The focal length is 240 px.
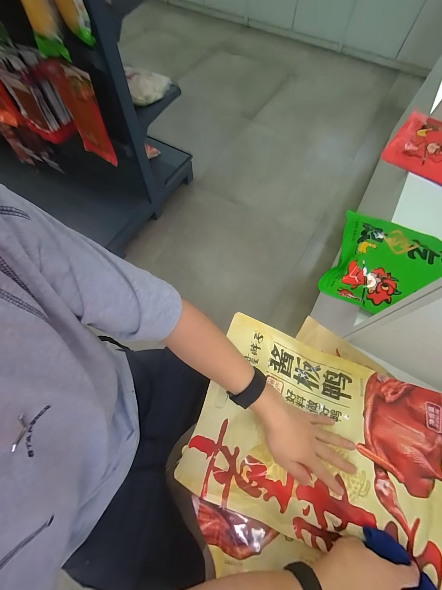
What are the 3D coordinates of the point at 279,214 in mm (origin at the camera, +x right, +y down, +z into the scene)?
(382, -532, 1605)

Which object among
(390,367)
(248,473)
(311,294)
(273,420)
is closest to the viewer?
(273,420)

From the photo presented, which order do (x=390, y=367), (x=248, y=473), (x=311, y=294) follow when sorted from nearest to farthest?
(x=248, y=473)
(x=390, y=367)
(x=311, y=294)

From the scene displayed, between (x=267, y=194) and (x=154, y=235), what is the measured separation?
2.594 feet

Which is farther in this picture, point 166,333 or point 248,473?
point 248,473

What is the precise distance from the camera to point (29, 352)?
0.22 meters

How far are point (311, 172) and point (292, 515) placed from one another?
1.75m

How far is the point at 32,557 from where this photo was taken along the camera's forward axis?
226 millimetres

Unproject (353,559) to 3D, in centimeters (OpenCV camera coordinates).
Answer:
(18.2, 36.2, 33.5)

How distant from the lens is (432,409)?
456mm

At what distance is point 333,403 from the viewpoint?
17.75 inches

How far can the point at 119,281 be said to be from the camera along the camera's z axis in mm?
283

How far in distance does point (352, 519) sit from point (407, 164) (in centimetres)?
99.6

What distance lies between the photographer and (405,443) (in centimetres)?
42.5

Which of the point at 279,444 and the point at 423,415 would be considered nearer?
the point at 279,444

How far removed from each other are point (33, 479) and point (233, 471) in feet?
0.94

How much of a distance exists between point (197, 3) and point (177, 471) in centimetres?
292.8

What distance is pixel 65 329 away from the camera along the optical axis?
0.918 ft

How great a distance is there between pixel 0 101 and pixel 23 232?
1126 millimetres

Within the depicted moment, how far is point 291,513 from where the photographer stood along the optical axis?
15.38 inches

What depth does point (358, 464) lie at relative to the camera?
0.41 metres

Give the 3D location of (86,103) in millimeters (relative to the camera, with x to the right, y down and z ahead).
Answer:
(-422, -598, 764)

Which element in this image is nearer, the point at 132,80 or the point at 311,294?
the point at 132,80
